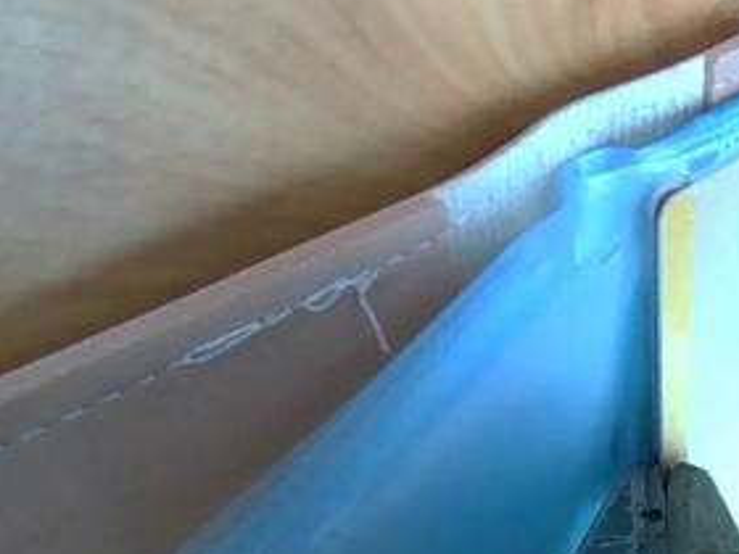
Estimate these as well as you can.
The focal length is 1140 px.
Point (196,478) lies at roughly 10.8 cm from the camera.
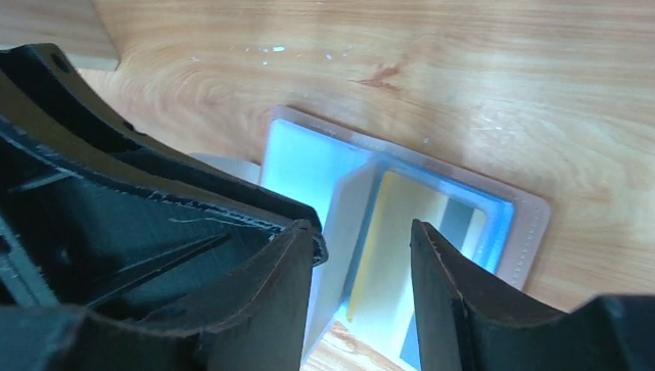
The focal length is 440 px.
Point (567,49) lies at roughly 16.2 cm from the camera.
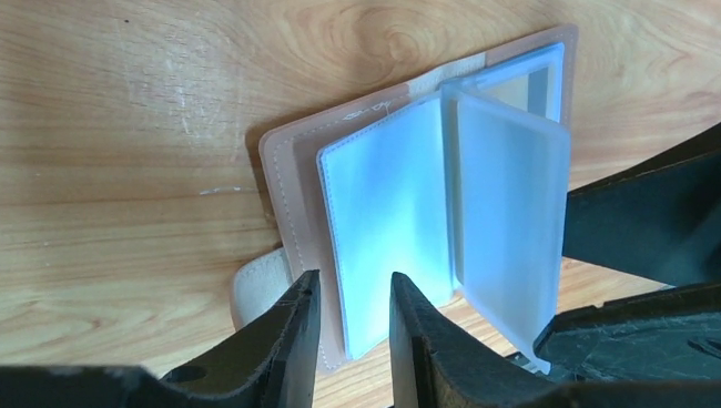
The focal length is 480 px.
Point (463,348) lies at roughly 8.7 cm from the camera.
